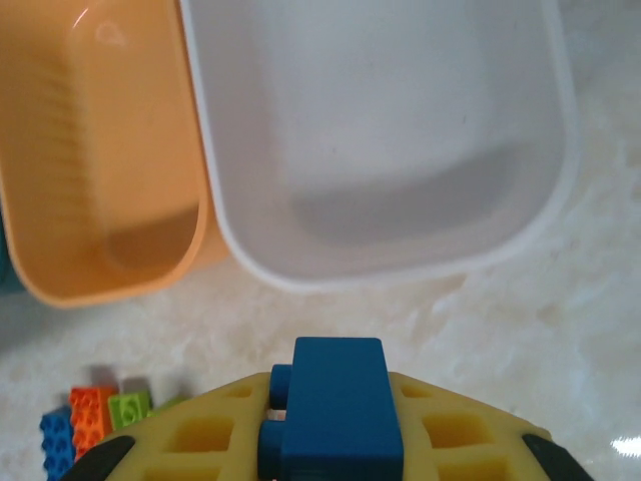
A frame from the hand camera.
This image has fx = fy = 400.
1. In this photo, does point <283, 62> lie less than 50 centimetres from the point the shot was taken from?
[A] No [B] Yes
[B]
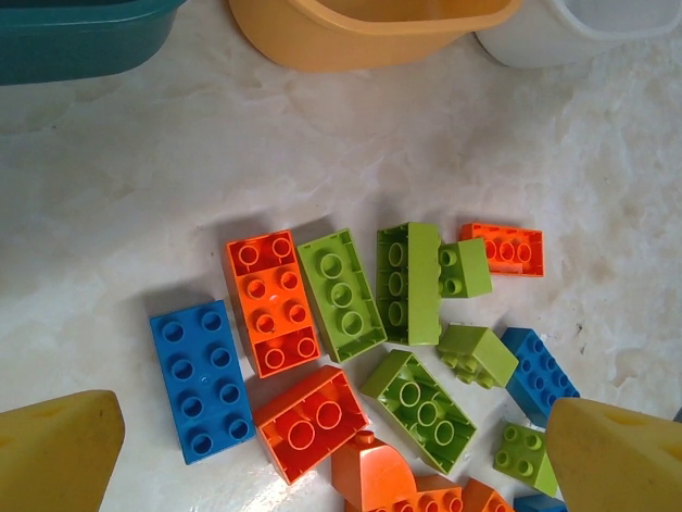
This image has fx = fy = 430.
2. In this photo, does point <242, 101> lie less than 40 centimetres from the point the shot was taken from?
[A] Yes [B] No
[A]
